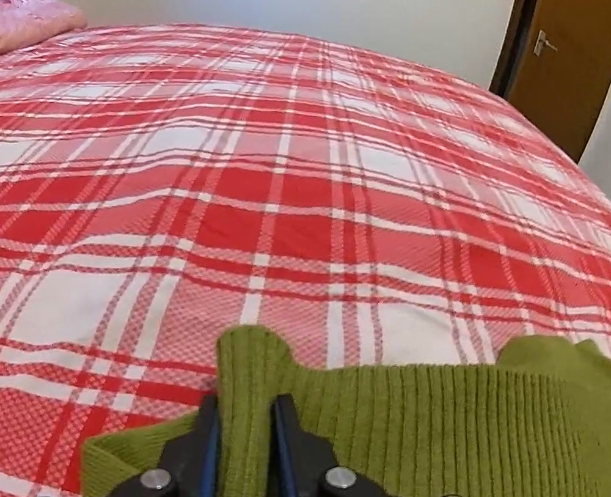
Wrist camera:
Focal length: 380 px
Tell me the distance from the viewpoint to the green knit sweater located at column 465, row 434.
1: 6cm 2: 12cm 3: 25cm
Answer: 2
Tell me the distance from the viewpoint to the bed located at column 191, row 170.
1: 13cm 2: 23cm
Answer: 2
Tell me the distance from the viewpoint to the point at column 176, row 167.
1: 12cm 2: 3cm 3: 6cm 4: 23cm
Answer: 4
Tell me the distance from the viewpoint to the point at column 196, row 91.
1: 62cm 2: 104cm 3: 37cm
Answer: 3
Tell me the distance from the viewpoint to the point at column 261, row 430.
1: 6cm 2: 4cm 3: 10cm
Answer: 3
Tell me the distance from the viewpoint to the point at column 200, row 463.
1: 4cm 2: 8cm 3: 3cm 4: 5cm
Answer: 2
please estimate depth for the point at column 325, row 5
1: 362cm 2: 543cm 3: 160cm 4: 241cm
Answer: 3
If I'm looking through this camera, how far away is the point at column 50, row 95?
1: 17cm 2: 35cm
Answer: 2
